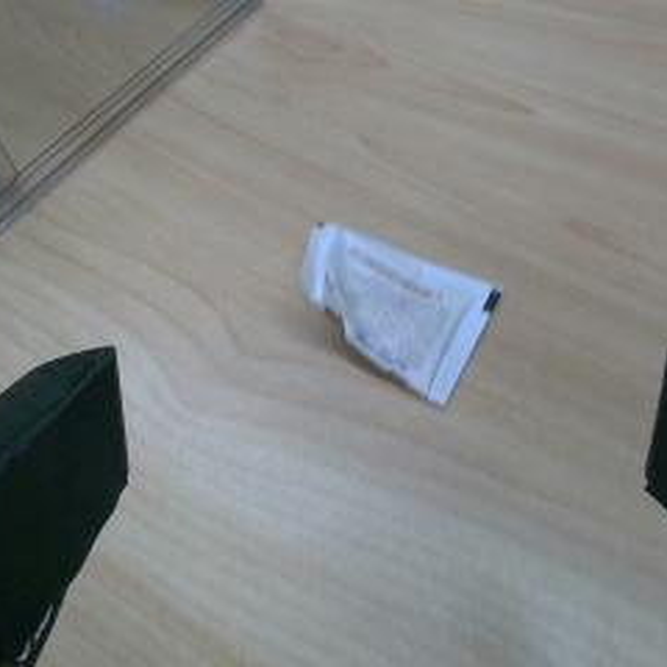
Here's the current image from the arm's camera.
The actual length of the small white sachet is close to 61 millimetres.
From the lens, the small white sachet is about 199 millimetres away.
